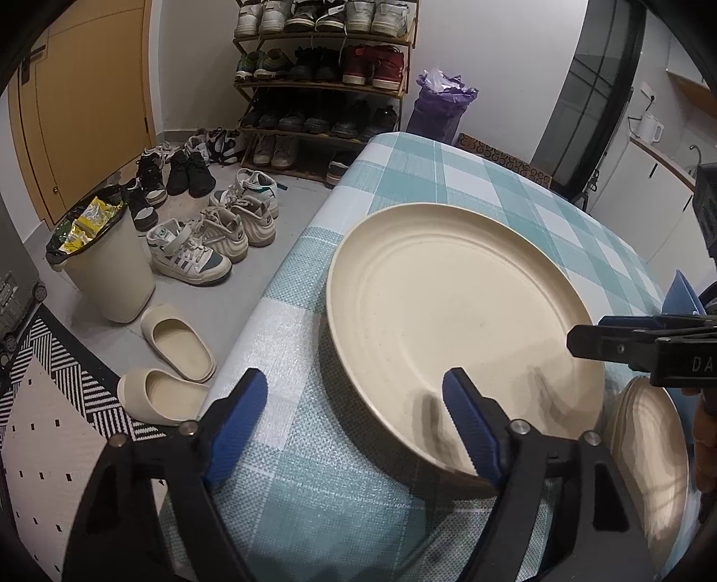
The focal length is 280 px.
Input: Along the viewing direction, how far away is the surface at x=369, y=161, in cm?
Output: 29.4 centimetres
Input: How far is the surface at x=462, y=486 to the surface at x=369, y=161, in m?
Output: 0.317 metres
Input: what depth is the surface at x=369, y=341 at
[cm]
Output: 13.5 centimetres
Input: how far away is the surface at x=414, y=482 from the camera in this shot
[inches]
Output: 4.0 inches
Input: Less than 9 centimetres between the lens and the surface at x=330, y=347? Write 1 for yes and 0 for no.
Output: 0
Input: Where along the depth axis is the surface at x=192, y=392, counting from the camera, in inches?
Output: 19.0 inches
